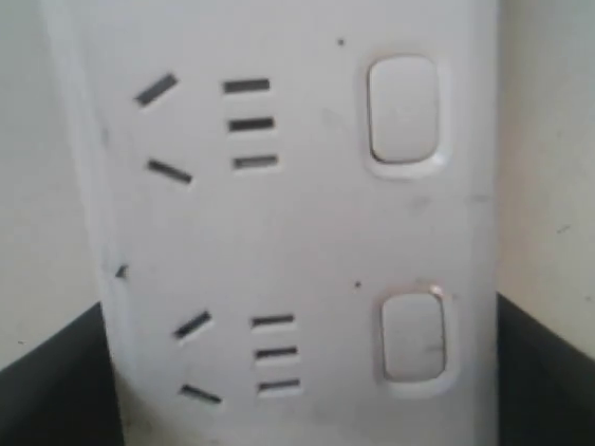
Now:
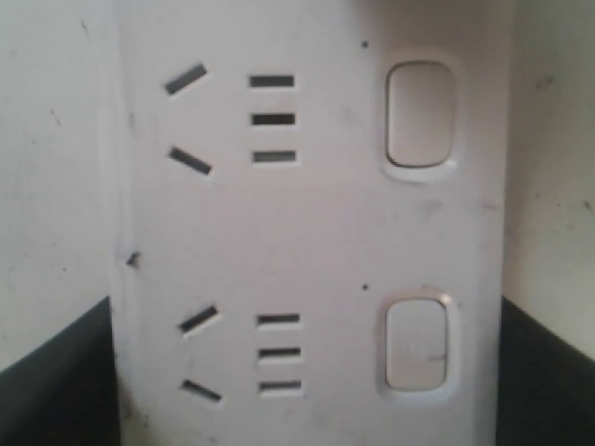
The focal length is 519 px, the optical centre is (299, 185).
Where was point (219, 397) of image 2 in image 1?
on the gripper
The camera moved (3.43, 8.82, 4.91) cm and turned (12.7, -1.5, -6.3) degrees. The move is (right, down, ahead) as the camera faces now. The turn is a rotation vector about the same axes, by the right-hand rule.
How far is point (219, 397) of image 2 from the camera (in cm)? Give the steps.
In image 1: it moves with the camera, so can't triangulate
Estimated depth ≈ 7.4 cm
